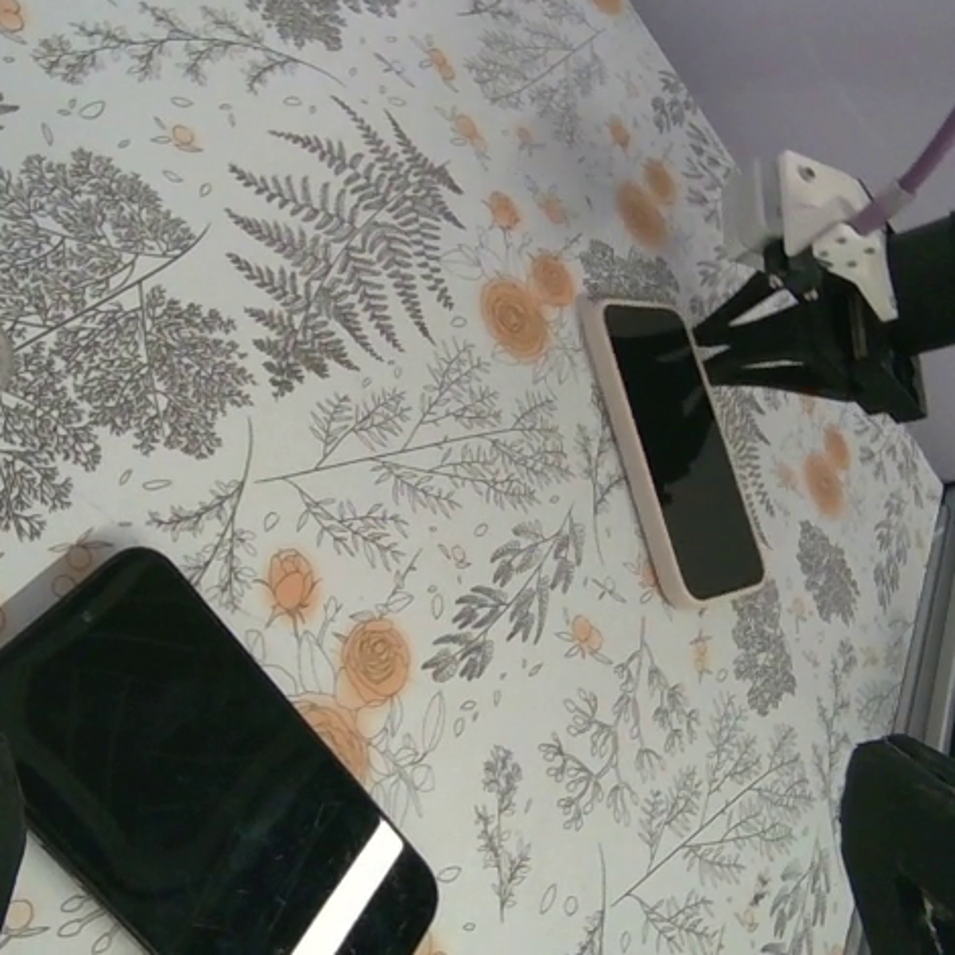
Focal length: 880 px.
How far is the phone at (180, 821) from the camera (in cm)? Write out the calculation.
Real size ≈ 7.0 cm
Edge pixels: (95, 894), (301, 720)
Size in pixels = √((301 − 95)² + (894 − 720)²) = 270 px
Distance = focal length × real size / size in pixels = 880 × 7.0 / 270 = 22.8 cm
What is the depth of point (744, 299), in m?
0.438
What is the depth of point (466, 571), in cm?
33.0
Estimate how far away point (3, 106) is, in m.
0.271
